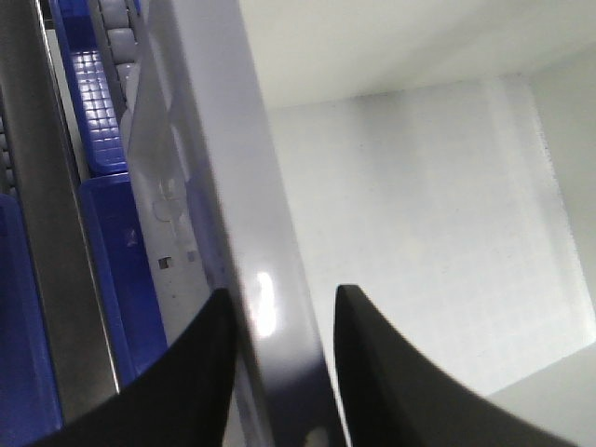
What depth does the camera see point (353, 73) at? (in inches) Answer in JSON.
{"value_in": 11.4}

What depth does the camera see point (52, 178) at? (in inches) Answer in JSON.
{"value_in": 13.0}

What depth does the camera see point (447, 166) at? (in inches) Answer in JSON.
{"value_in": 14.5}

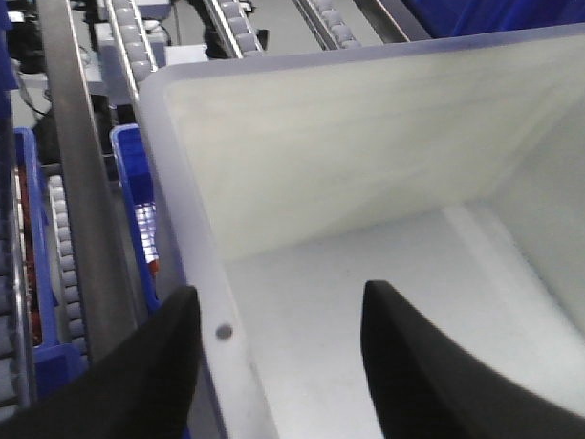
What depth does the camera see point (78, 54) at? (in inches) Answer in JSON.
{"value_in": 20.4}

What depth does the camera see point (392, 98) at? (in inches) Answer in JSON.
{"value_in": 12.6}

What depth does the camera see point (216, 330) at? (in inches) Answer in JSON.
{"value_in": 6.6}

